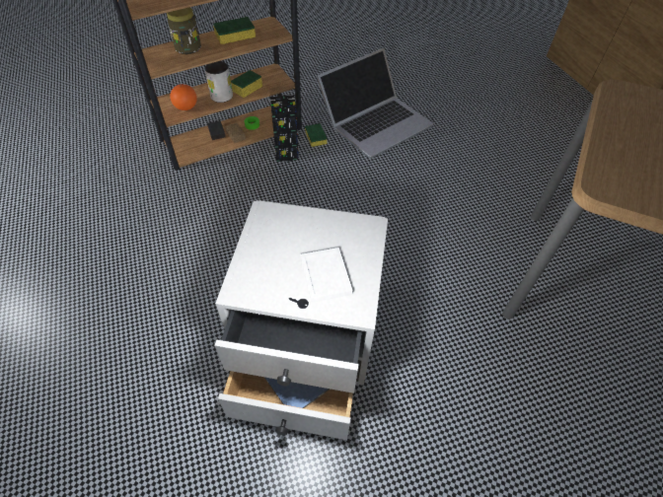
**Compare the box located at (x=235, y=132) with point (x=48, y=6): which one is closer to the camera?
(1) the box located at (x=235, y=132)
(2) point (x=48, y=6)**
(1) the box located at (x=235, y=132)

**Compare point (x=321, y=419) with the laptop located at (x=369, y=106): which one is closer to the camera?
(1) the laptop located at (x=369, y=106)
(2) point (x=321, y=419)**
(2) point (x=321, y=419)

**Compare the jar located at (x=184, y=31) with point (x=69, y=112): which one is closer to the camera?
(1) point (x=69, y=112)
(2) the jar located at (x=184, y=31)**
(2) the jar located at (x=184, y=31)

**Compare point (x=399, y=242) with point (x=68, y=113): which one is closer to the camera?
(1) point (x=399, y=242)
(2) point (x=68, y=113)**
(1) point (x=399, y=242)

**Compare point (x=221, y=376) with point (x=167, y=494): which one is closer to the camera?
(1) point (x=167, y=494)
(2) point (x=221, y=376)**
(1) point (x=167, y=494)

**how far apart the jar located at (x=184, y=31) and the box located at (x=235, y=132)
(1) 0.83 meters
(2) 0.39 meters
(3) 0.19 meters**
(2) 0.39 meters

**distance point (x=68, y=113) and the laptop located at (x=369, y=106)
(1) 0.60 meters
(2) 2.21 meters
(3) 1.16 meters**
(3) 1.16 meters

